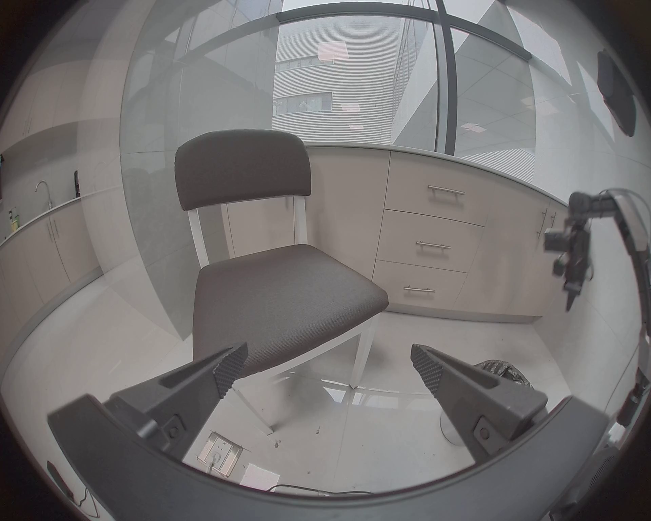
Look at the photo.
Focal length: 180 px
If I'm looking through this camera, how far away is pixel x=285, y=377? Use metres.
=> 0.583 metres
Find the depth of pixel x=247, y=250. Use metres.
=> 0.892 metres
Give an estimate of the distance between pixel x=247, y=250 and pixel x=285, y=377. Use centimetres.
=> 64.2 centimetres
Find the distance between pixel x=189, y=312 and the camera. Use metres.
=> 0.686 metres
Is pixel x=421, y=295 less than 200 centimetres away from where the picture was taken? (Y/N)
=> Y
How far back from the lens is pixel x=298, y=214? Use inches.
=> 23.0 inches
